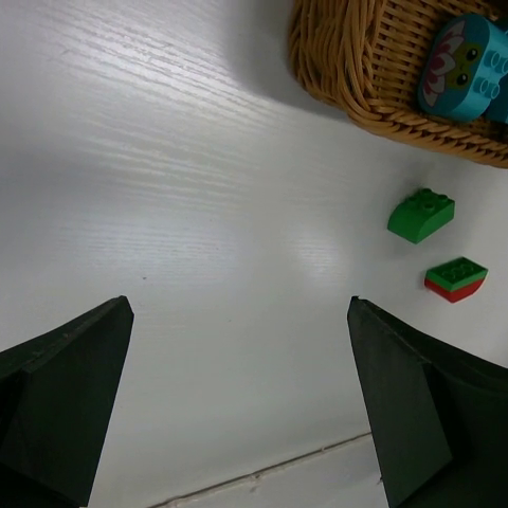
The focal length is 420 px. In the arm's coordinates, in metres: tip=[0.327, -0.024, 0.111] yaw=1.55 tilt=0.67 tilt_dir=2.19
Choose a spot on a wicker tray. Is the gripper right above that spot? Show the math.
Wicker tray: pixel (360, 52)
Spot straight below the gripper: (139, 211)
Gap right in the image ≈ 0.088 m
Gap up in the image ≈ 0.079 m
Image right, in the arm's axes = (cos(yaw), sin(yaw)) = (cos(1.55), sin(1.55)) = (0.021, 1.000)
Image up, in the arm's axes = (-sin(yaw), cos(yaw)) = (-1.000, 0.021)
Move = gap right × image right + gap up × image up = 0.088 × (0.021, 1.000) + 0.079 × (-1.000, 0.021) = (-0.077, 0.090) m
Goal = tip + move = (0.327, -0.024) + (-0.077, 0.090) = (0.250, 0.066) m
Distance to move = √((-0.077)² + 0.090²) = 0.118 m
Lined up (within 0.02 m)? 0.118 ≥ 0.02, so no
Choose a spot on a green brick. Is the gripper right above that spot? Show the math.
Green brick: pixel (425, 211)
Spot straight below the gripper: (139, 211)
Gap right in the image ≈ 0.227 m
Gap up in the image ≈ -0.043 m
Image right, in the arm's axes = (cos(yaw), sin(yaw)) = (cos(1.55), sin(1.55)) = (0.021, 1.000)
Image up, in the arm's axes = (-sin(yaw), cos(yaw)) = (-1.000, 0.021)
Move = gap right × image right + gap up × image up = 0.227 × (0.021, 1.000) + (-0.043) × (-1.000, 0.021) = (0.048, 0.226) m
Goal = tip + move = (0.327, -0.024) + (0.048, 0.226) = (0.375, 0.202) m
Distance to move = √(0.048² + 0.226²) = 0.231 m
Lined up (within 0.02 m)? 0.231 ≥ 0.02, so no
